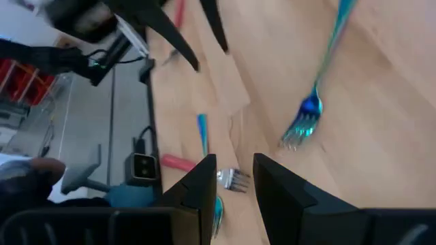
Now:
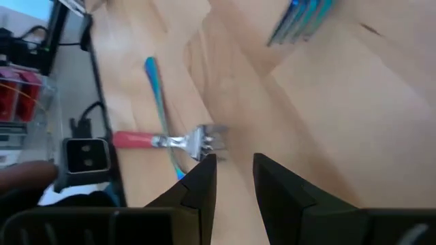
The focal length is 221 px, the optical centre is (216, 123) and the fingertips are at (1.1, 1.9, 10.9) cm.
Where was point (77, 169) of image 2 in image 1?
[138, 175]
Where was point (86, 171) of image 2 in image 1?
[143, 177]
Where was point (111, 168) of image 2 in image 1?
[158, 178]
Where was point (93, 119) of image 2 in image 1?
[146, 139]
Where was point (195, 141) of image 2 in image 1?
[227, 177]
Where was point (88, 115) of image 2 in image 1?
[143, 136]
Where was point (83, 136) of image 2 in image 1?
[141, 152]
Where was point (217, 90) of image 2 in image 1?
[245, 151]
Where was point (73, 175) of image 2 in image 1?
[136, 179]
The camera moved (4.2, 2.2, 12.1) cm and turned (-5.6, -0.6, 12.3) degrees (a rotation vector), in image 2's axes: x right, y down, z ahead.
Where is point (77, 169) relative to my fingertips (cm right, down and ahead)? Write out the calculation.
Same point in image 1: (138, 175)
Lens distortion: small
With the camera's turn undone = (138, 175) rotated by (5.6, 0.6, -12.3) degrees = (152, 167)
Shift in x = 152 - 77 = 75 px
Pixels from centre = 152 - 216 = -64 px
Depth = (focal length * move right - pixels from centre * move ahead) / shift = (221 * 4.2 - (-64) * 12.1) / 75 = (928.2 - (-774.4)) / 75 = 1702.6 / 75 = 22.7 cm
Right of the camera ~ -14.5 cm
Down from the camera ~ 4.7 cm
From the fingertips = (right, down, depth) - fingertips = (-14.5, 4.7, 22.7) - (1.1, 1.9, 10.9) = (-15.6, 2.8, 11.8) cm
Between the fingers? no
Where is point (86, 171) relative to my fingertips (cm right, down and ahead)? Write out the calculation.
Same point in image 1: (143, 177)
Lens distortion: small
With the camera's turn undone = (143, 177) rotated by (5.6, 0.6, -12.3) degrees = (158, 168)
Shift in x = 158 - 86 = 72 px
Pixels from centre = 158 - 216 = -58 px
Depth = (focal length * move right - pixels from centre * move ahead) / shift = (221 * 4.2 - (-58) * 12.1) / 72 = (928.2 - (-701.8)) / 72 = 1630 / 72 = 22.6 cm
Right of the camera ~ -13.5 cm
Down from the camera ~ 4.9 cm
From the fingertips = (right, down, depth) - fingertips = (-13.5, 4.9, 22.6) - (1.1, 1.9, 10.9) = (-14.6, 3.0, 11.7) cm
Between the fingers? no
